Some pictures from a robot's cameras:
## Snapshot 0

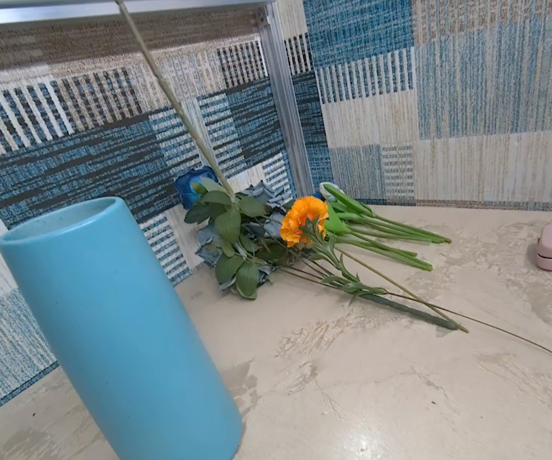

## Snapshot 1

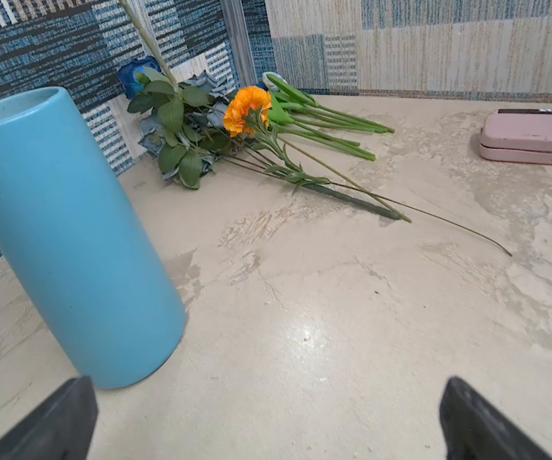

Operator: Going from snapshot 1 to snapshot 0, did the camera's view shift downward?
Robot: no
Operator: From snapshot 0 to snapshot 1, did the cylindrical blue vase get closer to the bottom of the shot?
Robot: no
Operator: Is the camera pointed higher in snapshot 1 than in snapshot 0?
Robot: no
